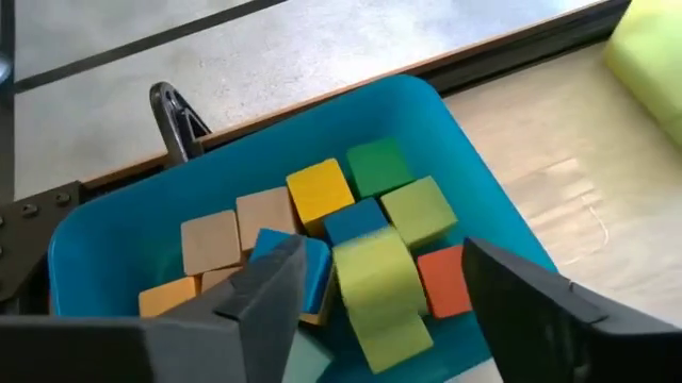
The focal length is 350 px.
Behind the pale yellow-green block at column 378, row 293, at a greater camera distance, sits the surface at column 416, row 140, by 37 millimeters.
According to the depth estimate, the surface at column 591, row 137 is 219 millimeters from the camera.
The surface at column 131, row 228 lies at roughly 173 millimeters from the camera.
